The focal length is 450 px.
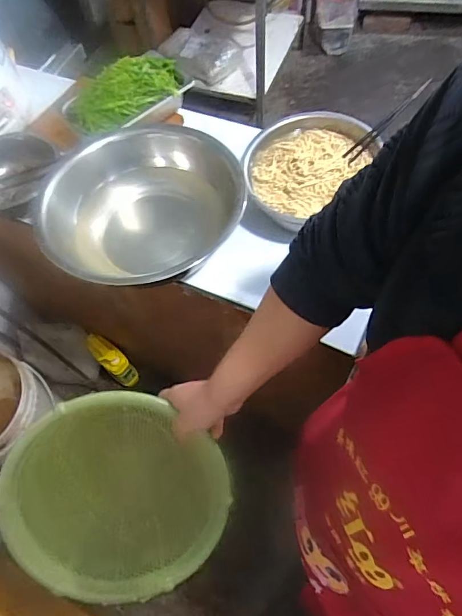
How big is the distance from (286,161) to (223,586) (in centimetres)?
114.2

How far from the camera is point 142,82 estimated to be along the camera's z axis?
892 millimetres

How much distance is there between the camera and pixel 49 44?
58.96 inches

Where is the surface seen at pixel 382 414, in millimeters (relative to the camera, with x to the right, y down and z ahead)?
(125, 88, 374)

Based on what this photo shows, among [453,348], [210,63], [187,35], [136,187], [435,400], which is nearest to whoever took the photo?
[453,348]

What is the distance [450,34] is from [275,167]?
2075mm

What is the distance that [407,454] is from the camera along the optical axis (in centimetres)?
34.8

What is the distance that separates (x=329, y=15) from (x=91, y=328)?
7.144 ft

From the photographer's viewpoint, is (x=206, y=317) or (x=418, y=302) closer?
(x=418, y=302)

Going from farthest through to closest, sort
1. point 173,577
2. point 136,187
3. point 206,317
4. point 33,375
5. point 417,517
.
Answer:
point 33,375 → point 206,317 → point 136,187 → point 173,577 → point 417,517

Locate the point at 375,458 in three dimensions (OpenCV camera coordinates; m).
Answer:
(0.125, 0.131, 0.392)

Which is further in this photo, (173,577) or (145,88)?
(145,88)

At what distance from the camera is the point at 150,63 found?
36.29 inches

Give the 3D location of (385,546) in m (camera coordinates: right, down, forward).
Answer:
(0.138, 0.213, 0.404)

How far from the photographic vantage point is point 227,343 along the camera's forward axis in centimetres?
102.9

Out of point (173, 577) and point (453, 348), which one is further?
point (173, 577)

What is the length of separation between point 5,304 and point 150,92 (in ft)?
2.744

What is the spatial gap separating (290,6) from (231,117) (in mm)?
777

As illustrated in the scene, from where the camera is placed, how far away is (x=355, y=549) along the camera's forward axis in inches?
17.82

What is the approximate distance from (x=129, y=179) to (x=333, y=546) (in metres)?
0.690

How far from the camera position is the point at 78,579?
63.5cm

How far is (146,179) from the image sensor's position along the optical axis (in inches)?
33.98

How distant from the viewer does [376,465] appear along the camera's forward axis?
392 mm
